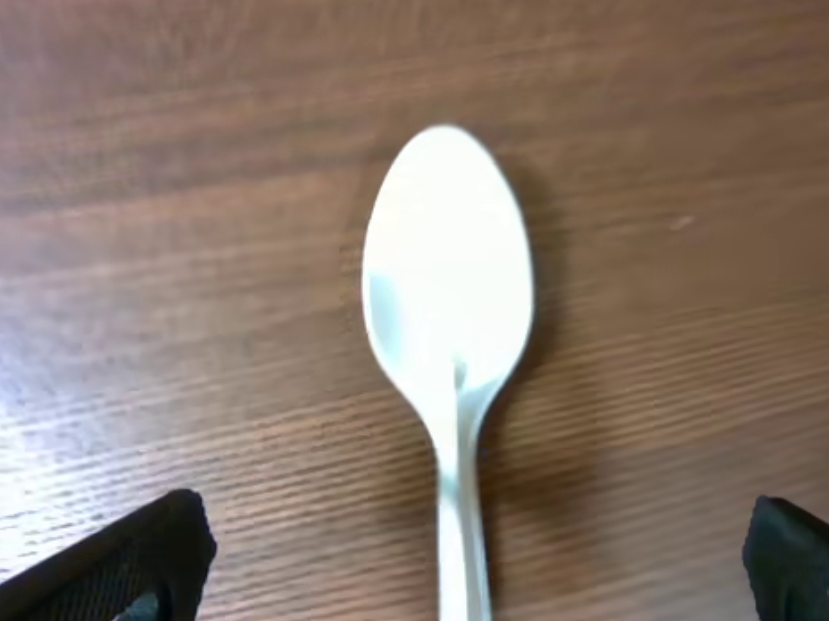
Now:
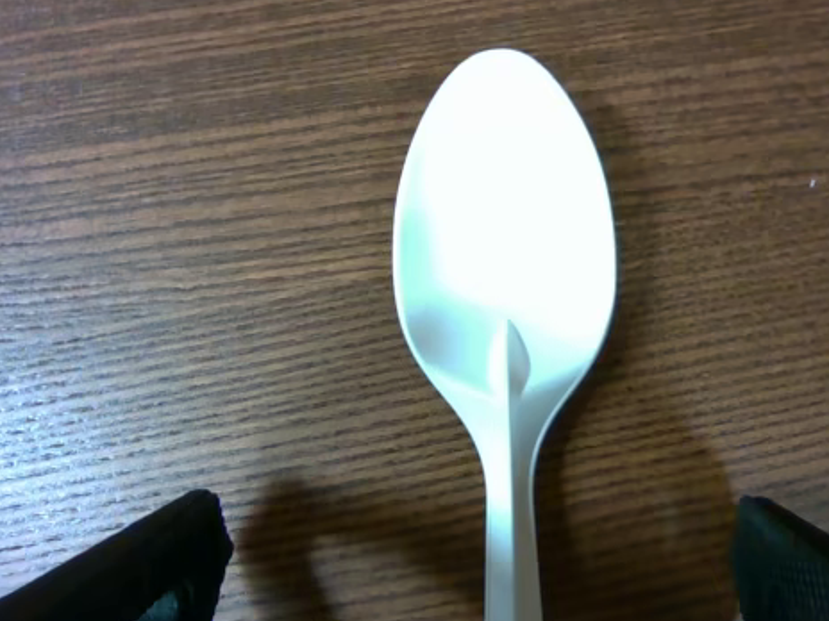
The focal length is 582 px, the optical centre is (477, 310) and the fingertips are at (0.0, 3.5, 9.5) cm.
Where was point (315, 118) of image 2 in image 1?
[299, 178]
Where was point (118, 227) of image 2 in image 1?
[142, 268]
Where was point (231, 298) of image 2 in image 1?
[236, 323]
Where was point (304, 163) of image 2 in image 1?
[291, 214]
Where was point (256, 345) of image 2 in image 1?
[258, 359]
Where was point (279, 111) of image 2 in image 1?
[269, 173]
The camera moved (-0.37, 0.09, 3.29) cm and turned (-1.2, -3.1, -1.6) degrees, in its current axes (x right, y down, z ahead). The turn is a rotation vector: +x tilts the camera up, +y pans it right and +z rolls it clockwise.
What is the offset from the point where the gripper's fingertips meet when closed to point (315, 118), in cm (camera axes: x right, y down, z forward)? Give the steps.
In image 1: (299, 178)
Lens distortion: small
With the camera's turn undone = (299, 178) rotated by (1.2, 3.1, 1.6) degrees = (336, 163)
Disparity in y = 163 − 118 = 45 px
Pixels from centre = 163 − 310 = -147 px
Depth = (focal length × move down − pixels from centre × move ahead) ÷ disparity = (582 × 0.09 − (-147) × 3.29) ÷ 45 = (52.38 − (-483.63)) ÷ 45 = 536.01 ÷ 45 = 11.9 cm
Right of the camera = (x − centre x) × depth ÷ focal length = (315 − 477) × 11.9 ÷ 582 = -3.3 cm
Down from the camera = (y − centre y) × depth ÷ focal length = (118 − 310) × 11.9 ÷ 582 = -3.9 cm
From the fingertips = (right, down, depth) − fingertips = (-3.3, -3.9, 11.9) − (0.0, 3.5, 9.5) = (-3.3, -7.4, 2.4) cm
Between the fingers? no
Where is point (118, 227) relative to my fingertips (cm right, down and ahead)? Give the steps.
In image 1: (142, 268)
Lens distortion: small
With the camera's turn undone = (142, 268) rotated by (1.2, 3.1, 1.6) degrees = (184, 248)
Disparity in x = 184 − 118 = 66 px
Pixels from centre = 184 − 477 = -293 px
Depth = (focal length × move right − pixels from centre × move ahead) ÷ disparity = (582 × (-0.37) − (-293) × 3.29) ÷ 66 = (-215.34 − (-963.97)) ÷ 66 = 748.63 ÷ 66 = 11.3 cm
Right of the camera = (x − centre x) × depth ÷ focal length = (118 − 477) × 11.3 ÷ 582 = -7.0 cm
Down from the camera = (y − centre y) × depth ÷ focal length = (227 − 310) × 11.3 ÷ 582 = -1.6 cm
From the fingertips = (right, down, depth) − fingertips = (-7.0, -1.6, 11.3) − (0.0, 3.5, 9.5) = (-7.0, -5.1, 1.8) cm
Between the fingers? no
